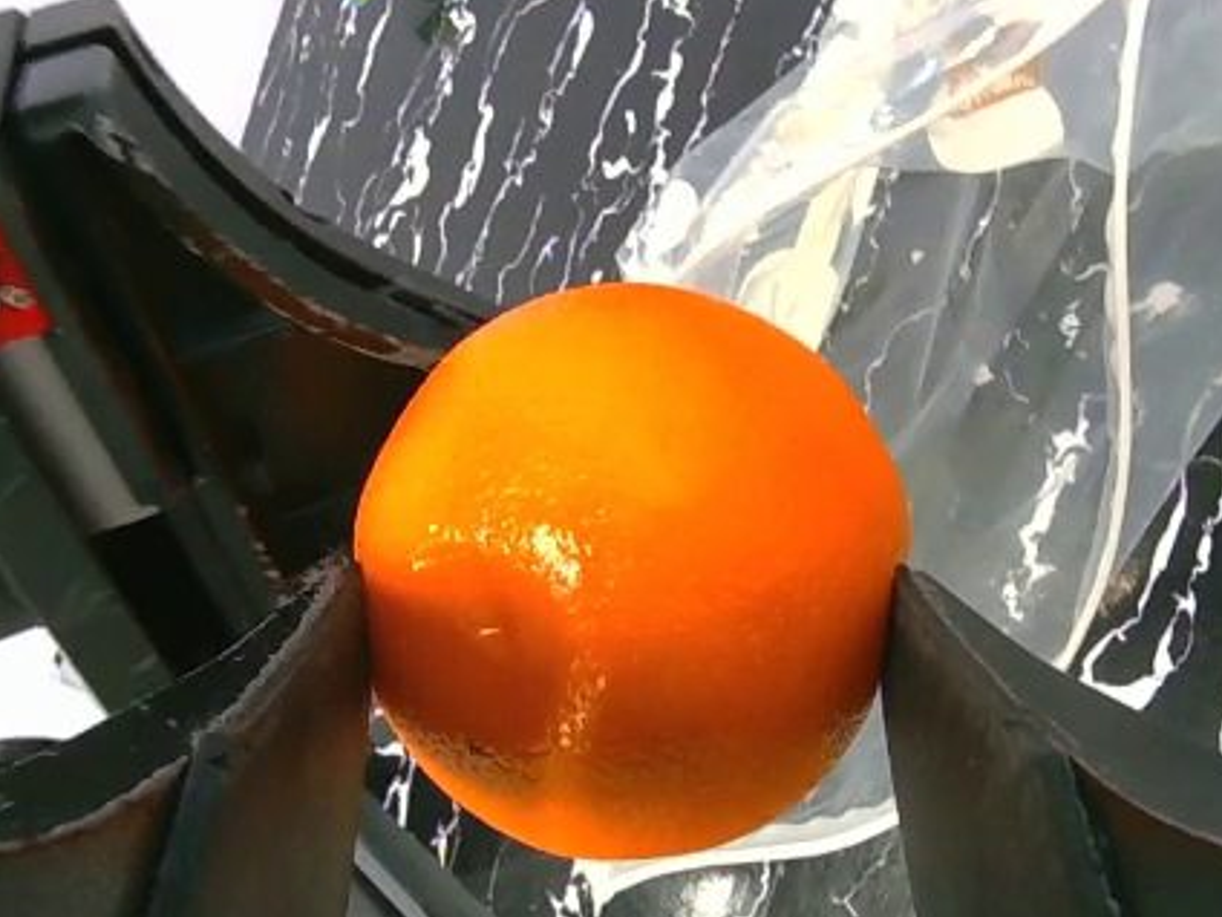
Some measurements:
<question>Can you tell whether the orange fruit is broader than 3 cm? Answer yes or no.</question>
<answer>yes</answer>
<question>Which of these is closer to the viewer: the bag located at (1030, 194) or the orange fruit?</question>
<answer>It's the orange fruit.</answer>
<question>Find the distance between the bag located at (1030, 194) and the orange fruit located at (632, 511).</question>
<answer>Straight line: 26.2 cm.</answer>
